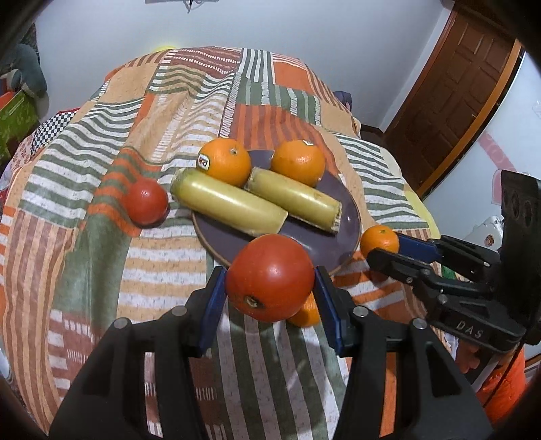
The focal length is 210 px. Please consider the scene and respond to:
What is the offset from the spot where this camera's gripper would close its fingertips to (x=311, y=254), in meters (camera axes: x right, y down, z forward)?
(0.041, 0.002, 0.075)

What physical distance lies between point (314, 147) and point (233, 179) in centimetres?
10.7

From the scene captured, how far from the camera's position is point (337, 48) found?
106.3 centimetres

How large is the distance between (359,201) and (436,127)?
6.202ft

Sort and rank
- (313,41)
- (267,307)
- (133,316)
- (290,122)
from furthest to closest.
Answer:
(313,41) → (290,122) → (133,316) → (267,307)

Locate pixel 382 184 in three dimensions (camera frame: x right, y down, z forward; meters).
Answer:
(0.195, -0.060, 0.325)

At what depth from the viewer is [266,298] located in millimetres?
93

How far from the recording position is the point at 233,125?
316mm

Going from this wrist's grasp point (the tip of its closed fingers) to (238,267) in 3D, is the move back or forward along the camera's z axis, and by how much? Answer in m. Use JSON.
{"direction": "back", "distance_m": 0.031}

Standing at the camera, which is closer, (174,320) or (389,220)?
(174,320)

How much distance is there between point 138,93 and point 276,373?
19.19 inches

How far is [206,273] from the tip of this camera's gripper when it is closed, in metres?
0.07

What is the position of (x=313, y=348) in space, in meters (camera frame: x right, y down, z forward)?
(0.035, 0.109, 0.148)

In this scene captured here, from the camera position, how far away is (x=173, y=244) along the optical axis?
7.30 inches

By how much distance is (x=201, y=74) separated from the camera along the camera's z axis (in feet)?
1.18

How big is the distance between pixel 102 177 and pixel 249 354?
0.871ft

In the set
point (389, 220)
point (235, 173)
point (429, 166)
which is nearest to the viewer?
point (235, 173)

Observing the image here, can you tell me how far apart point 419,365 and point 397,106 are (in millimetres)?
2353

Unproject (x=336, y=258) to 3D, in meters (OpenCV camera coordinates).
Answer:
(0.065, 0.040, 0.199)

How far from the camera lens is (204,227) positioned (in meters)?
0.19

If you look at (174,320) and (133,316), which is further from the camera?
(133,316)

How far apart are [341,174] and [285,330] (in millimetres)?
233

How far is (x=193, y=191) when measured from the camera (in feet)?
0.57

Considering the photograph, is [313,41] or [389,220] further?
[313,41]

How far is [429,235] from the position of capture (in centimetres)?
27.9

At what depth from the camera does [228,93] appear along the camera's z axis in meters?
0.34

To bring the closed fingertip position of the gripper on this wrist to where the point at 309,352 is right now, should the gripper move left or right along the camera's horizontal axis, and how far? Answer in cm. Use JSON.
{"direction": "right", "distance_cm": 3.2}
